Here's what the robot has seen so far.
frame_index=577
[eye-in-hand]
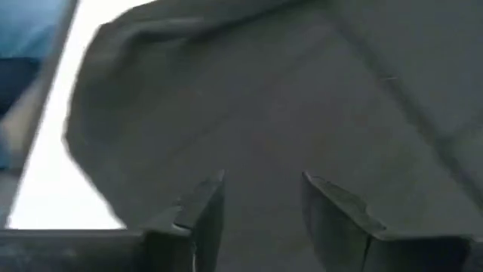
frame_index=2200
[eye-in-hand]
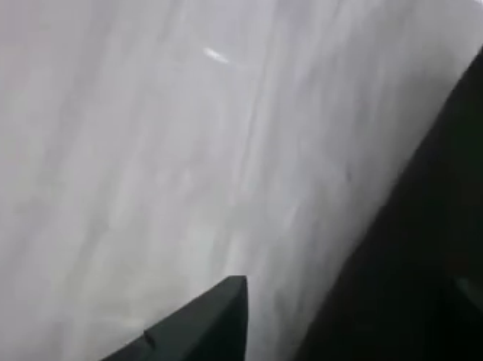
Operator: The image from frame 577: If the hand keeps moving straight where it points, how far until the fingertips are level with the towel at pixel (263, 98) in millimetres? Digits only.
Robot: 86
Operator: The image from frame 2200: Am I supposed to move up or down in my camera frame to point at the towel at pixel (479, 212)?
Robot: up
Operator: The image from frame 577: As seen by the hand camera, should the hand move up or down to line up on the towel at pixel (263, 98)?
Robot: up
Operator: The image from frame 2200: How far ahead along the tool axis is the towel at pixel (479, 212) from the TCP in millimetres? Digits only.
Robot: 26
